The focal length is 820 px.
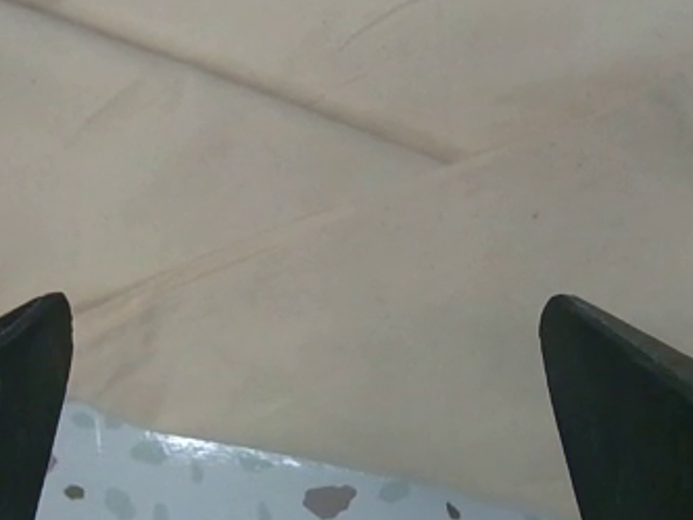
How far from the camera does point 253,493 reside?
1.012ft

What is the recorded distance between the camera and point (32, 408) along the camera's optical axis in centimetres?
12.7

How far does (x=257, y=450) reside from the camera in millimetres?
305

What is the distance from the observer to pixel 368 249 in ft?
0.936

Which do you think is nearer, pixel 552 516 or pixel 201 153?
pixel 552 516

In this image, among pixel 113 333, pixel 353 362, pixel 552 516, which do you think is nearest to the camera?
pixel 552 516

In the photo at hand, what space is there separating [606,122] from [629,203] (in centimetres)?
2.6

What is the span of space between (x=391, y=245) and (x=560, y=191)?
5.9cm

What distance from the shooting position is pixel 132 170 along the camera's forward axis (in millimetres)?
320

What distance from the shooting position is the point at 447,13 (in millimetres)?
272

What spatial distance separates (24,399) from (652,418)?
0.293 feet

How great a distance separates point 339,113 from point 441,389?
3.97 inches

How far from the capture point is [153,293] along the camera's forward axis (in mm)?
318

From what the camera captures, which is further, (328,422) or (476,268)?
(328,422)

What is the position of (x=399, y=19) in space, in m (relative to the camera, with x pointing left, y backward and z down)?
(-0.018, -0.278, -0.082)

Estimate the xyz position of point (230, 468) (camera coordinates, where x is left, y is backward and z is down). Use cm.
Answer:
(4.4, -31.1, 7.8)

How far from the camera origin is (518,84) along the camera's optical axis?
0.265 metres

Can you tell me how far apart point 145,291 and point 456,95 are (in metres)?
0.141

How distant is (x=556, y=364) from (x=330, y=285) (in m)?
0.153

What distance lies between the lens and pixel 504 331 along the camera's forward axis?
27.0 cm

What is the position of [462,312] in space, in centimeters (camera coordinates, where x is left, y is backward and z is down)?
(-3.8, -27.4, 1.7)

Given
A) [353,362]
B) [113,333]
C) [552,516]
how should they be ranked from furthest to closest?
[113,333] > [353,362] > [552,516]
